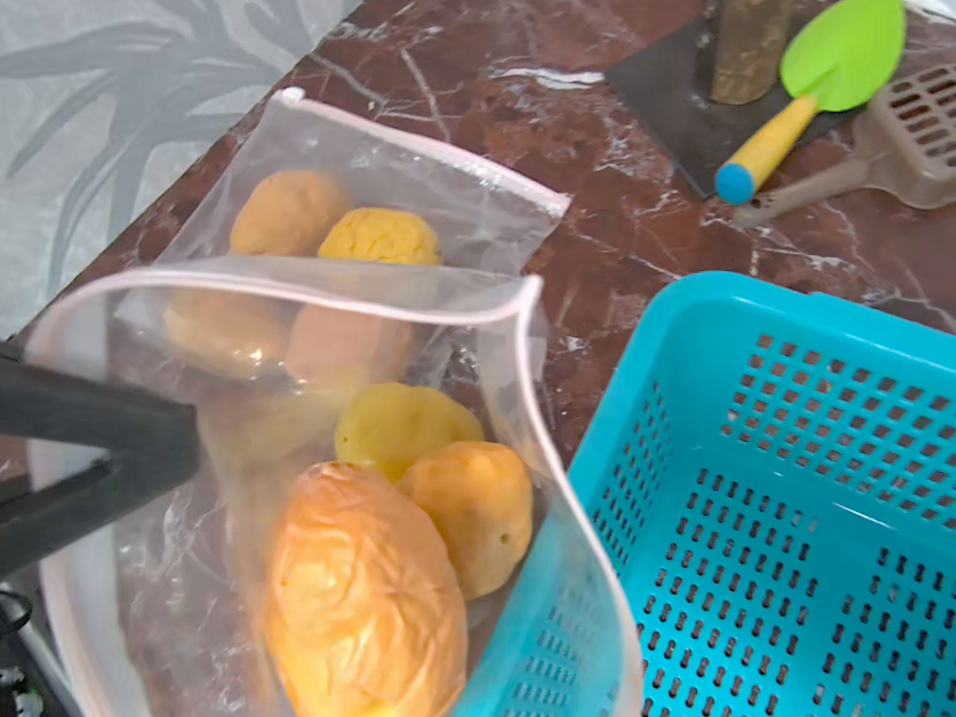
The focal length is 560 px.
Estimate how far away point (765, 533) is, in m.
0.311
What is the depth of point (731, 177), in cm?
35.0
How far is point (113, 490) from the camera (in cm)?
11.4
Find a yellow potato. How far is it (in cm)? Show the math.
Position in the image: (470, 486)
Edges: (445, 446), (515, 567)
Apparent span = sqrt((515 - 445)**2 + (567 - 446)**2) = 140 px
Actual span ~ 5.1 cm
Distance = focal length * actual span / apparent span = 560 * 5.1 / 140 = 20.4 cm
